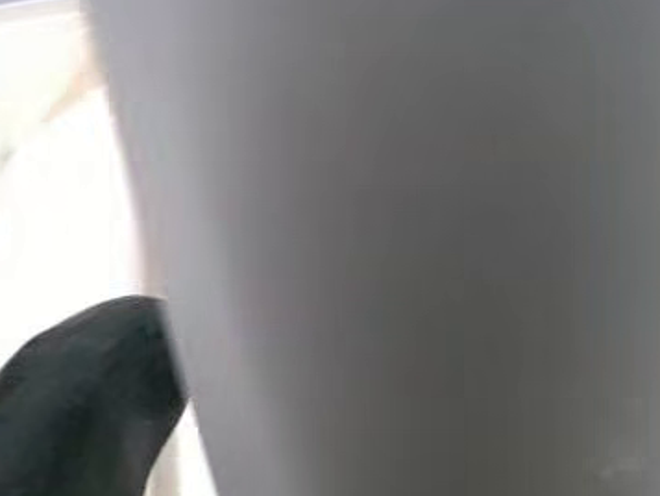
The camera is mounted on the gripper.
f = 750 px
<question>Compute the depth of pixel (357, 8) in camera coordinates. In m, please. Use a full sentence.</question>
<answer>The camera is separated from pixel (357, 8) by 0.047 meters.</answer>
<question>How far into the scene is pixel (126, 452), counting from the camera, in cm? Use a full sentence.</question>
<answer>Looking through the camera, pixel (126, 452) is about 7.0 centimeters away.</answer>
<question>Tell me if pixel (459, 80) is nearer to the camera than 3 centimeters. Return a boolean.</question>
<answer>False</answer>
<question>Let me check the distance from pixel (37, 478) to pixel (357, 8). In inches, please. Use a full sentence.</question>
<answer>The segment joining pixel (37, 478) and pixel (357, 8) has a length of 1.7 inches.</answer>
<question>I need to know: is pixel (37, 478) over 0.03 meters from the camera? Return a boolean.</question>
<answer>True</answer>
